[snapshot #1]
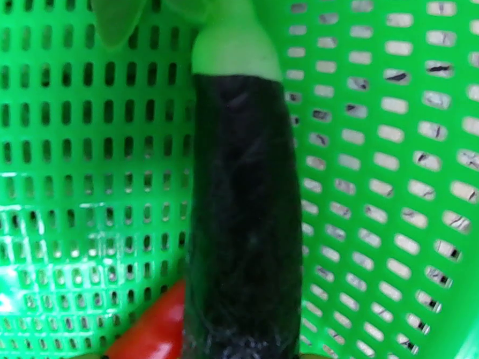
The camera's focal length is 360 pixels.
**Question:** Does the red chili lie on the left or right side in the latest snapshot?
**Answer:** left

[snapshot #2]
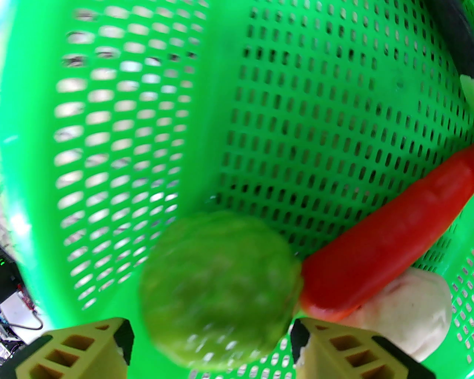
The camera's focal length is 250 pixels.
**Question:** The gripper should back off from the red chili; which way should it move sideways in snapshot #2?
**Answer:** left

